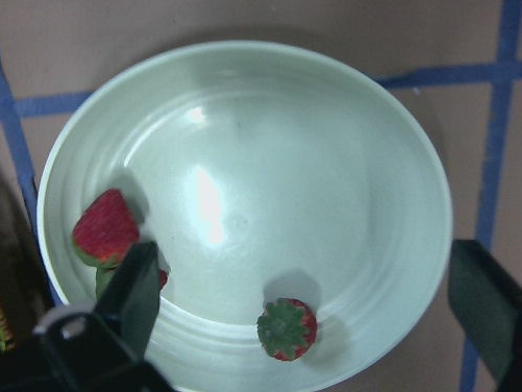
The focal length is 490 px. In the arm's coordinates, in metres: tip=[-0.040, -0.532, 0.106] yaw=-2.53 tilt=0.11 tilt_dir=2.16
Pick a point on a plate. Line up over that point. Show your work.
Plate: at (269, 164)
Where the gripper would land: (295, 166)
Offset right in the image ≈ -0.012 m
Offset up in the image ≈ 0.001 m
Image right, in the arm's axes = (cos(yaw), sin(yaw)) = (cos(-2.53), sin(-2.53)) = (-0.819, -0.574)
Image up, in the arm's axes = (-sin(yaw), cos(yaw)) = (0.574, -0.819)
Move = offset right · image right + offset up · image up = -0.012 · (-0.819, -0.574) + 0.001 · (0.574, -0.819) = (0.010, 0.006) m
New position = tip + move = (-0.040, -0.532) + (0.010, 0.006) = (-0.030, -0.526) m
Distance to move = √(0.010² + 0.006²) = 0.012 m
Lined up already (within 0.02 m)? 0.012 < 0.02, so yes
